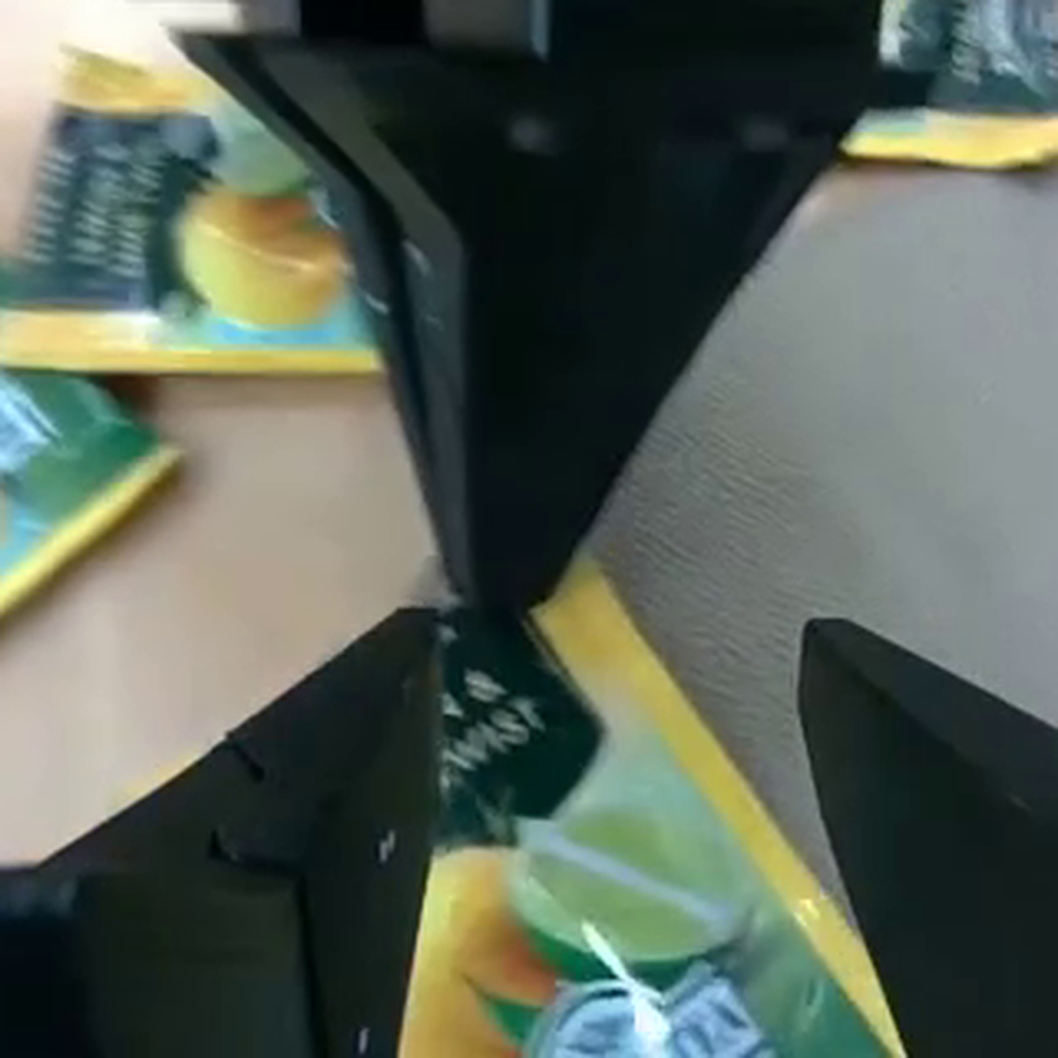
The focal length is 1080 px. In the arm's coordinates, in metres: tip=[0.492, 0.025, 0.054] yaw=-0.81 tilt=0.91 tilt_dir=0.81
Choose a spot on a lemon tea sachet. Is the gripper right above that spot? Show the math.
Lemon tea sachet: at (610, 881)
Where the gripper would land: (633, 752)
Error right in the image ≈ -0.004 m
Error up in the image ≈ -0.016 m
Image right, in the arm's axes = (cos(yaw), sin(yaw)) = (cos(-0.81), sin(-0.81)) = (0.689, -0.724)
Image up, in the arm's axes = (-sin(yaw), cos(yaw)) = (0.724, 0.689)
Move = error right × image right + error up × image up = -0.004 × (0.689, -0.724) + (-0.016) × (0.724, 0.689) = (-0.014, -0.008) m
Target = tip + move = (0.492, 0.025) + (-0.014, -0.008) = (0.478, 0.017) m
Length of the move = √((-0.014)² + (-0.008)²) = 0.016 m
Lined up (within 0.02 m)? 0.016 < 0.02, so yes
